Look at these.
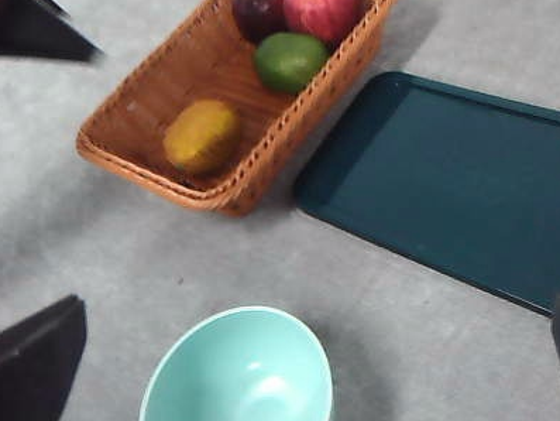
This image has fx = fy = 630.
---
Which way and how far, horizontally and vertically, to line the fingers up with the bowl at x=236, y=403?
Left 56 millimeters and down 233 millimeters
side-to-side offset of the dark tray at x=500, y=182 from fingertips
Right 136 millimeters
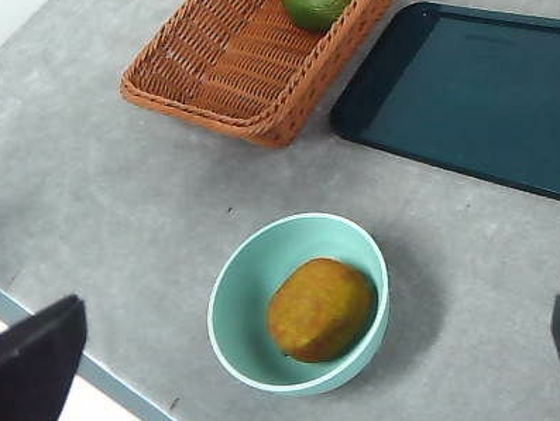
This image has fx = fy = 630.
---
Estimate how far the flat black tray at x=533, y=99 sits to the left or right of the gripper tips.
Right 166 millimeters
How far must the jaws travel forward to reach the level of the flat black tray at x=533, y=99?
372 millimeters
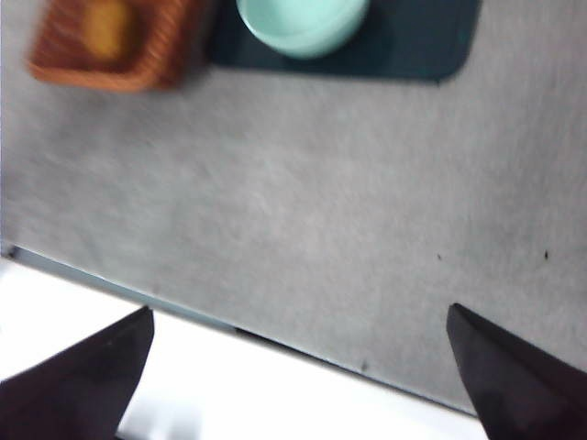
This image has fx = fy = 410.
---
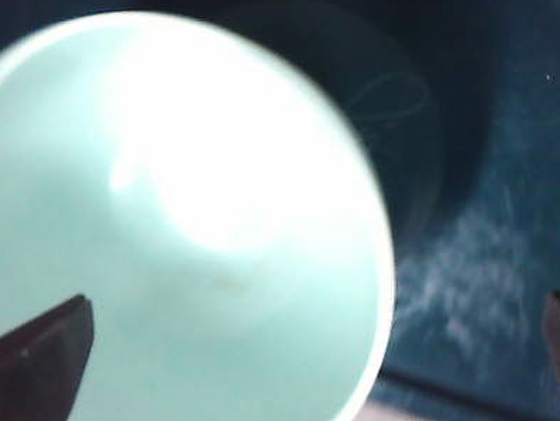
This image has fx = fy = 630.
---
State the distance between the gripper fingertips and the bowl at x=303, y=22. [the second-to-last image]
360 millimeters
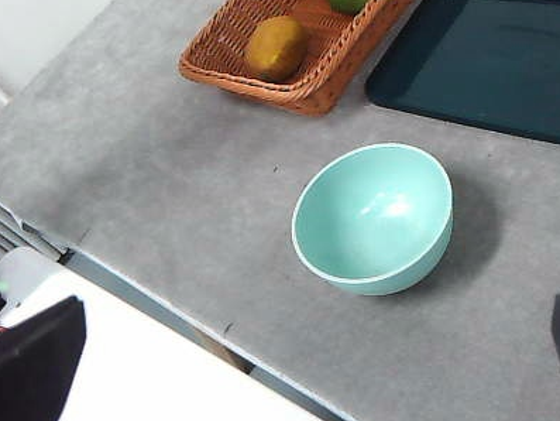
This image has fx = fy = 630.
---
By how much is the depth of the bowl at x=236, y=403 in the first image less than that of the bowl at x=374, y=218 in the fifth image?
81 millimeters
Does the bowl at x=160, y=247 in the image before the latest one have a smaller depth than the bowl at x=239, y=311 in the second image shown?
Yes
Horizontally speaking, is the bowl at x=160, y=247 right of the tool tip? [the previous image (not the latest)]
No
